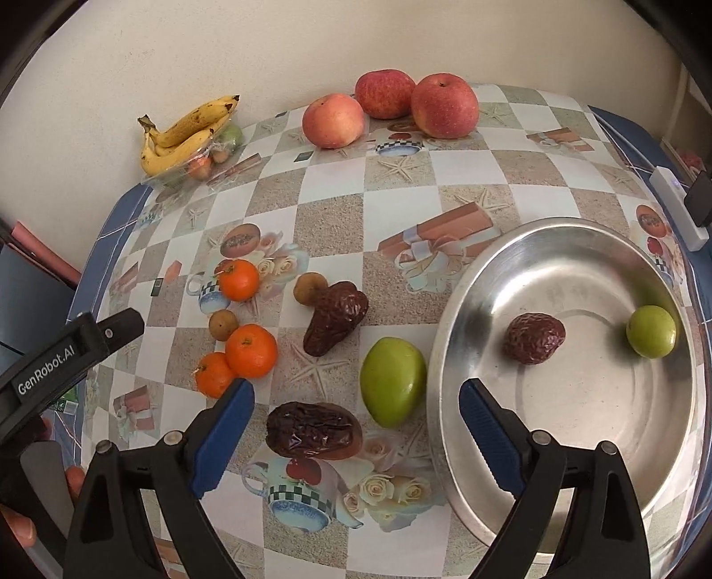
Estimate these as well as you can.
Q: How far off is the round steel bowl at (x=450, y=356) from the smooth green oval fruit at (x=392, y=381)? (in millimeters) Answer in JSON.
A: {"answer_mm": 35}
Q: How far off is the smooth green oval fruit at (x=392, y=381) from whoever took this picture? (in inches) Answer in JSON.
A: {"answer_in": 5.6}
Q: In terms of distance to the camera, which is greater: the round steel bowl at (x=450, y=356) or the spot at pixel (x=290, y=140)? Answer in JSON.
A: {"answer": "spot at pixel (x=290, y=140)"}
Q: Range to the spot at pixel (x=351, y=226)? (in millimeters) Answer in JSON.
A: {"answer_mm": 226}
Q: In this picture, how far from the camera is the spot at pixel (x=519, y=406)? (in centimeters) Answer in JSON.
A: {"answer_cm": 14.4}
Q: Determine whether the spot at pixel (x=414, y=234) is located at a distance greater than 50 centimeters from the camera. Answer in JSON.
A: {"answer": false}
